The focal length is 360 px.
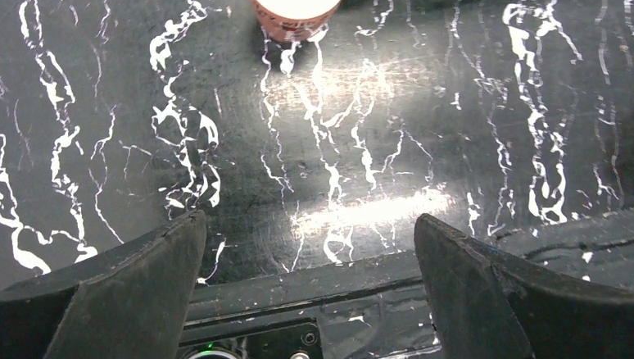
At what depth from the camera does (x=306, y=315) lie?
1.081ft

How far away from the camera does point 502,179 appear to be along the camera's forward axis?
0.341 m

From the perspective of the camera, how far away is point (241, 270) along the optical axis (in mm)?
314

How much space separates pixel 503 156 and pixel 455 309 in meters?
0.276

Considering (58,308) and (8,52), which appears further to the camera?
(8,52)

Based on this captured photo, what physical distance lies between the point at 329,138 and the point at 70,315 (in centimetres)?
26.4

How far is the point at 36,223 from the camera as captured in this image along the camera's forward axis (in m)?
0.289

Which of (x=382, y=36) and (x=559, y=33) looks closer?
(x=382, y=36)

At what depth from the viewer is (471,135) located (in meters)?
0.334

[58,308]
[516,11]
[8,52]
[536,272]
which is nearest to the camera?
[58,308]

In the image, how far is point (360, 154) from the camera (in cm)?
32.1

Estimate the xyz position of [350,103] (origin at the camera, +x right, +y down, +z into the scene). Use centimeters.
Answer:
(3.0, -6.8, 31.7)

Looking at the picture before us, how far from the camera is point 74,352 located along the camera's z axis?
6.8cm

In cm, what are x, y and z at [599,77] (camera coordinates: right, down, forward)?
(27.9, -10.1, 34.7)

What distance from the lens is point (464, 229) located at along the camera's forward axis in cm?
34.0

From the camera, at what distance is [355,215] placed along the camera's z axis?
324 millimetres

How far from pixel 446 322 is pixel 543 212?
298mm

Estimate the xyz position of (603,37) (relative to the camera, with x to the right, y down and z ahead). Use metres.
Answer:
(0.281, -0.139, 0.345)

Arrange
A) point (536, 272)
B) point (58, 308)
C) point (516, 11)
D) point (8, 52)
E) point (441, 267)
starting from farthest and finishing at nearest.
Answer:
point (516, 11)
point (8, 52)
point (441, 267)
point (536, 272)
point (58, 308)

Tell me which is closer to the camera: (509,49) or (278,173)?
(278,173)

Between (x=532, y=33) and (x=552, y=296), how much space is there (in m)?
0.353

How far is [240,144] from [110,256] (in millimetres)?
218
